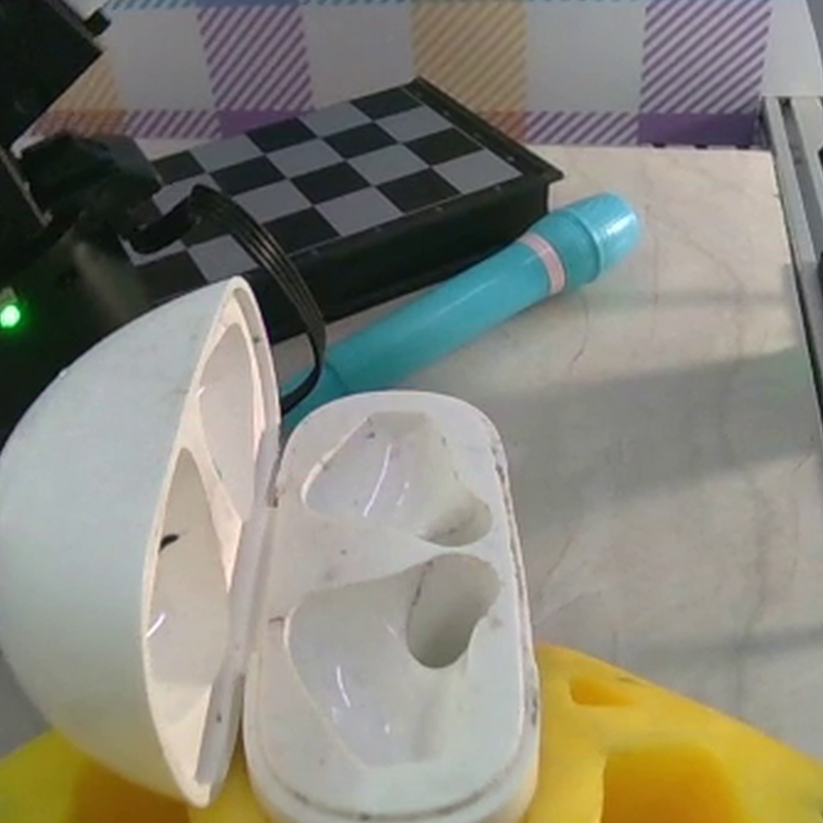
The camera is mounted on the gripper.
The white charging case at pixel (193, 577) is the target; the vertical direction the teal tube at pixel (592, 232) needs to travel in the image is down.
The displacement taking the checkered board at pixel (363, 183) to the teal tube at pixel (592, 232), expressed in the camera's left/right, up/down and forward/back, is 12.7 cm to the right, 3.7 cm down and 5.9 cm back.
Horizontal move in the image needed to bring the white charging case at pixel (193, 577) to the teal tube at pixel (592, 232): right.
